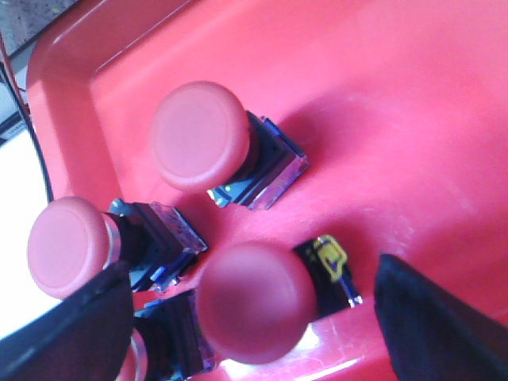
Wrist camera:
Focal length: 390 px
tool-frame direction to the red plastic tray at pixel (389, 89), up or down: Up.
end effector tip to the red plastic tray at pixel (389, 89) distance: 12.1 cm.
